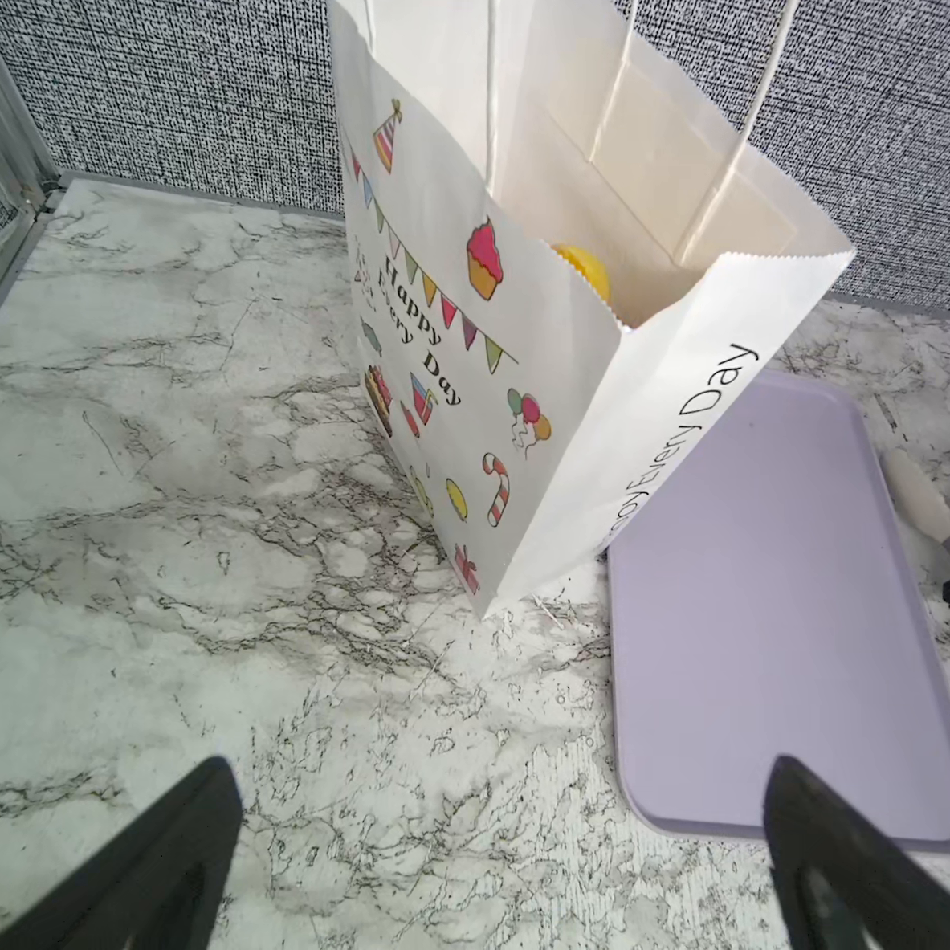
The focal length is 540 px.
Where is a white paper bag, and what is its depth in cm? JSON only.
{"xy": [545, 399], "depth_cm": 19.5}
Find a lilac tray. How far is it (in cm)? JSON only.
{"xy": [775, 654], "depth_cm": 40.8}
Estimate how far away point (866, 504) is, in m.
0.491
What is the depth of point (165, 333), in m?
0.441
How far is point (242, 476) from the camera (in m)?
0.398
